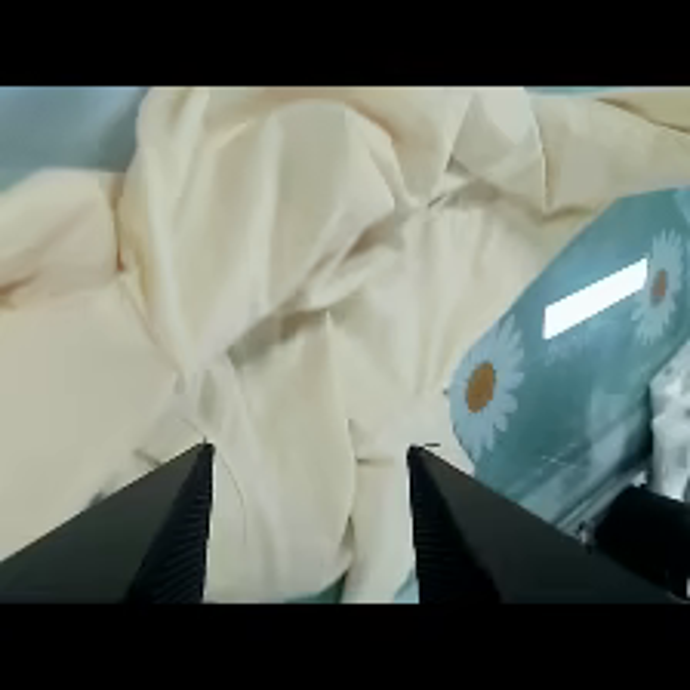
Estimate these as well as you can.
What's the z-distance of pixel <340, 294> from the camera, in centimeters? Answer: Close to 42.3cm.
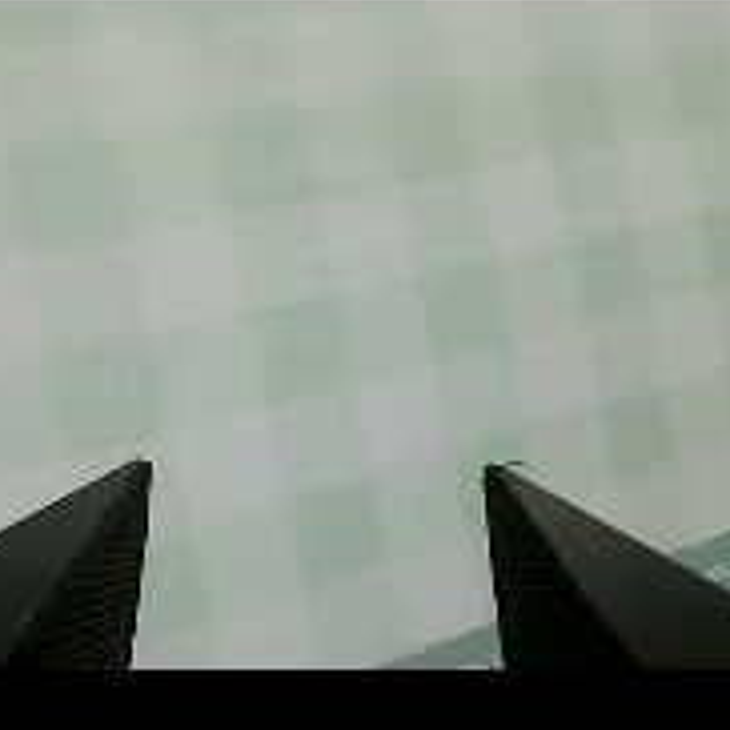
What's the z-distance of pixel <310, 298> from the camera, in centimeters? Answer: Close to 39.6cm.
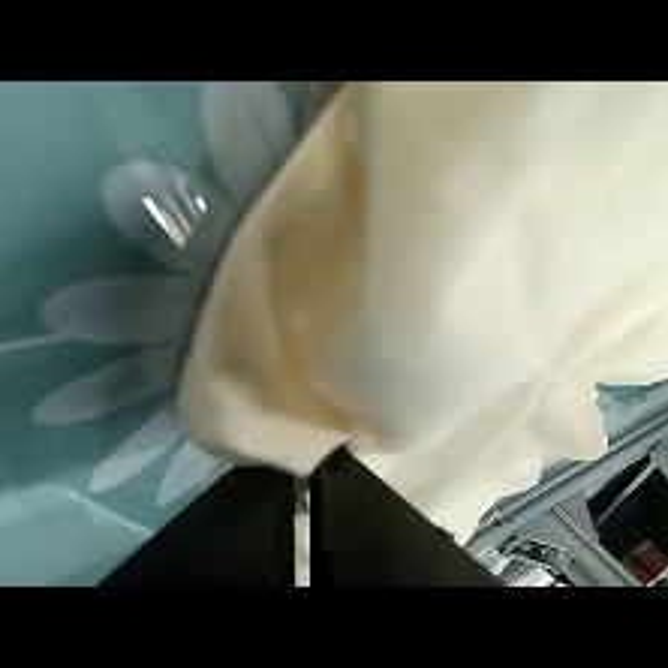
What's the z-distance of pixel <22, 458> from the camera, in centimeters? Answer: Close to 13.2cm.
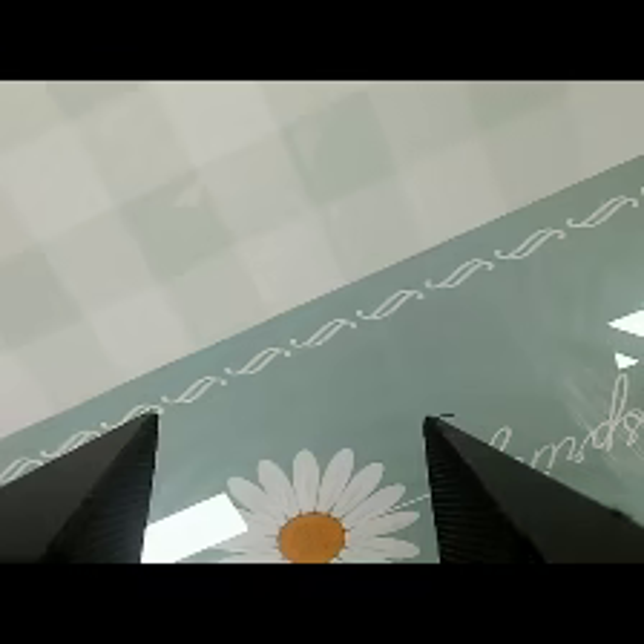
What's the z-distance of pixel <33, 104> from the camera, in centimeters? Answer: Close to 28.5cm.
